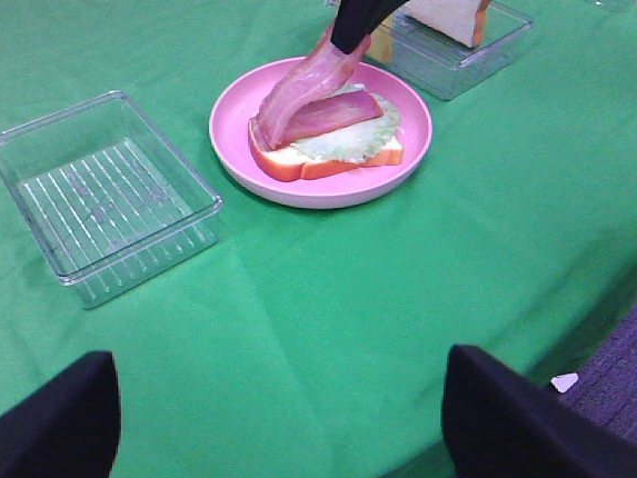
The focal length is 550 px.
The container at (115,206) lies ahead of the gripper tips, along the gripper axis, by 376 mm.
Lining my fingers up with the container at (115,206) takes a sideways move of 143 mm left.
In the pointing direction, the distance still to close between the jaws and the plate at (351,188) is 378 mm.
